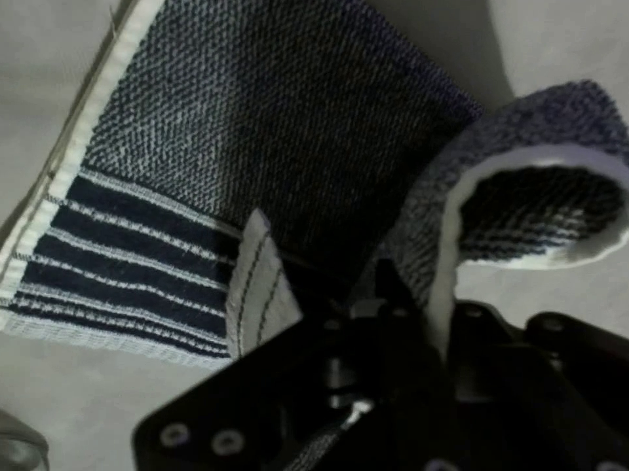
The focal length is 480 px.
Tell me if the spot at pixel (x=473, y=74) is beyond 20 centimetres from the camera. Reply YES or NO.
YES.
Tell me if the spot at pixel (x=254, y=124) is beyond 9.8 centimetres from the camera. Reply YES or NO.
YES.
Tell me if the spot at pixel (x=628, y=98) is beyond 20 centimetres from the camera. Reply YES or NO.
YES.
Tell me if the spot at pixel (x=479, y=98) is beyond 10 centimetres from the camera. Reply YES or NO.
YES.
